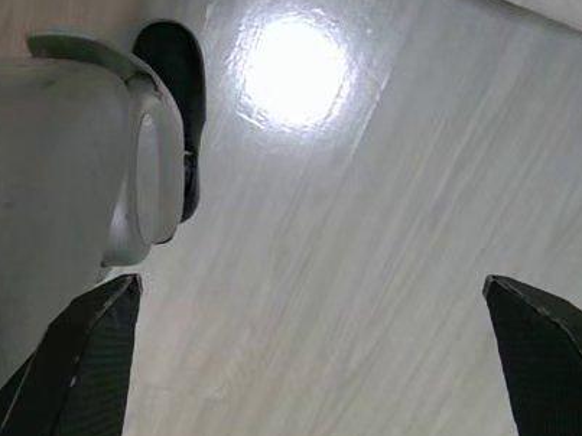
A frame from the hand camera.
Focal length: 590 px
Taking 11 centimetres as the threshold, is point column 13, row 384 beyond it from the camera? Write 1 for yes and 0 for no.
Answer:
0
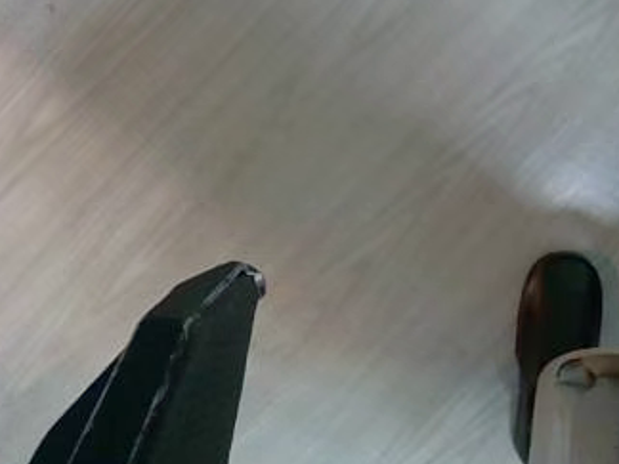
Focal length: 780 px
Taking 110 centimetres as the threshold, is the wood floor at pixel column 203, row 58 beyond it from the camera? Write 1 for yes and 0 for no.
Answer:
0
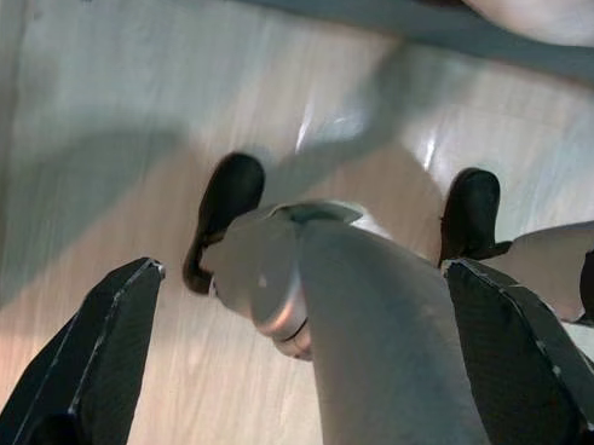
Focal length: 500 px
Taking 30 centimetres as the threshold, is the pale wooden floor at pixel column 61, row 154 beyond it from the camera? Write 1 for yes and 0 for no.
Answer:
1
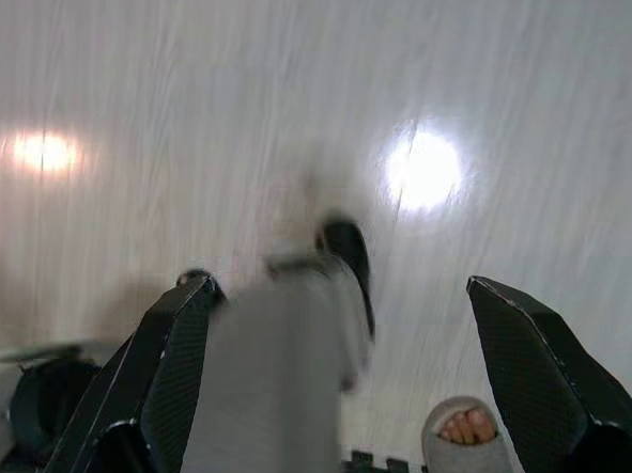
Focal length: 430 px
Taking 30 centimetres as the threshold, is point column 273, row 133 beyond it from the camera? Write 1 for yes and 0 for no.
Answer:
1
